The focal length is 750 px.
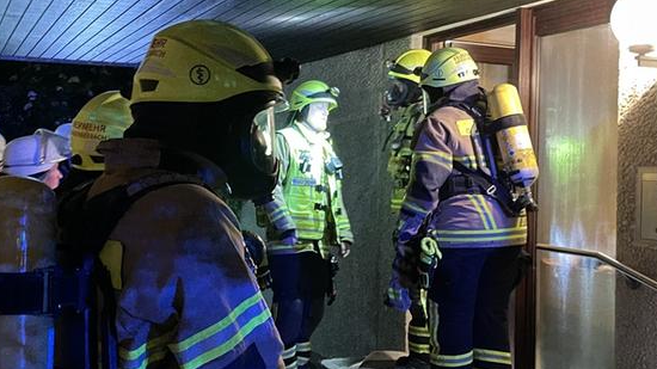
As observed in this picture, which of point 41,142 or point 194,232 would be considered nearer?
point 194,232

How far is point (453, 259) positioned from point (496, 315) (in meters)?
0.46

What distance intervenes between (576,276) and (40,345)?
4808mm

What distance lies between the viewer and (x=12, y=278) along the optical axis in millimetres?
1647

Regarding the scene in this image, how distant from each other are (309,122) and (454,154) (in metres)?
1.88

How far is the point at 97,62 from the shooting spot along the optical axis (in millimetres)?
10149

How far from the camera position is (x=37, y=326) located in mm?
1683

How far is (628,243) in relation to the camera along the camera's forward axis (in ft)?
15.6

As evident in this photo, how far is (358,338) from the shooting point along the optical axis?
305 inches

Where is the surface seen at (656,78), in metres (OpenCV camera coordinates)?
(1.92, -0.63, 4.56)

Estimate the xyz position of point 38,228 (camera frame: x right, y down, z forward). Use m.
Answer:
(-0.67, 0.10, 1.69)

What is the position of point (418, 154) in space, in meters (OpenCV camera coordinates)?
(0.55, -0.19, 4.71)

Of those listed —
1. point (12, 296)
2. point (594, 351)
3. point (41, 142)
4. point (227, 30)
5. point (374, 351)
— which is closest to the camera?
point (12, 296)

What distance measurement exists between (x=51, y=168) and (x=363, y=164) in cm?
372

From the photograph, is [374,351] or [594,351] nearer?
[594,351]

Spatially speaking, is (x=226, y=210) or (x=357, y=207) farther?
(x=357, y=207)

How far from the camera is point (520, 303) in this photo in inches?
239

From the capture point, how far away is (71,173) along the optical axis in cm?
403

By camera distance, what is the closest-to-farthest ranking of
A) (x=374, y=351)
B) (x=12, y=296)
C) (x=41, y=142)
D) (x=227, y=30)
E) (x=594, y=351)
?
(x=12, y=296) < (x=227, y=30) < (x=41, y=142) < (x=594, y=351) < (x=374, y=351)

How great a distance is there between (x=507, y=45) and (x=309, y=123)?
2.03 meters

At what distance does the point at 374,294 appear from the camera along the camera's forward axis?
7504 millimetres

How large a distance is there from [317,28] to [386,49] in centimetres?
89

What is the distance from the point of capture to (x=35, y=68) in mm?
10987
